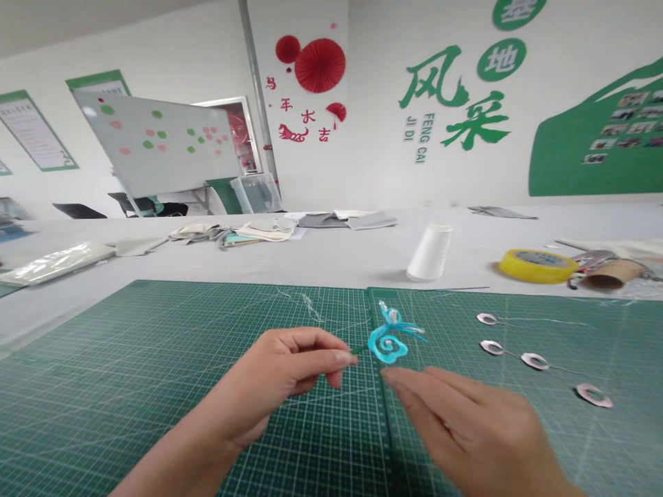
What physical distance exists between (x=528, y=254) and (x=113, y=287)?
1084mm

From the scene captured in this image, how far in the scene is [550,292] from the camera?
1.635 ft

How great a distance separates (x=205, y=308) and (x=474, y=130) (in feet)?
11.320

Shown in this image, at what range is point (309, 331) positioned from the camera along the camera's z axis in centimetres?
19.3

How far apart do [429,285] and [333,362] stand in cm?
39.4

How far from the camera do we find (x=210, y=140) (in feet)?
7.345

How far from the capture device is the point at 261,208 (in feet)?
8.169

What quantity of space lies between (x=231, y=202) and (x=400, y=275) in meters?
2.406

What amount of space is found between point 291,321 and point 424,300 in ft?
0.881

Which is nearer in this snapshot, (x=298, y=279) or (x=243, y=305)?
(x=243, y=305)

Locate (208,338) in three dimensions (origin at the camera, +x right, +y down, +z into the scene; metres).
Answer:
(-0.216, 0.208, 0.349)

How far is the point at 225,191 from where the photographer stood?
2.305m

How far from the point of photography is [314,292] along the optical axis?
46.7 centimetres

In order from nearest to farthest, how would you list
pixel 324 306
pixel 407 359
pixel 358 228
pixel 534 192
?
pixel 407 359 → pixel 324 306 → pixel 358 228 → pixel 534 192

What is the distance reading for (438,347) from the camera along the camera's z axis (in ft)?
1.143

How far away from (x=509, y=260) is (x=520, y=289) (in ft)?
0.374

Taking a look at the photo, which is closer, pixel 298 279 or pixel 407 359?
pixel 407 359

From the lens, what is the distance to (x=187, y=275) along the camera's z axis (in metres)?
0.564

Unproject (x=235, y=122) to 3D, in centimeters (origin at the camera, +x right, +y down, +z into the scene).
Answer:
(-118.2, -203.8, 246.6)

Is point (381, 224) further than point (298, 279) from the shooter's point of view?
Yes

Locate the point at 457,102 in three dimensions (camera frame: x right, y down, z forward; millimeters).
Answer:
(1262, -1972, 2372)

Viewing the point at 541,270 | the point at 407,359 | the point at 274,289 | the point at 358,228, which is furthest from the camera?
the point at 358,228

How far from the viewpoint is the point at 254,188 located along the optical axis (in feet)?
7.791
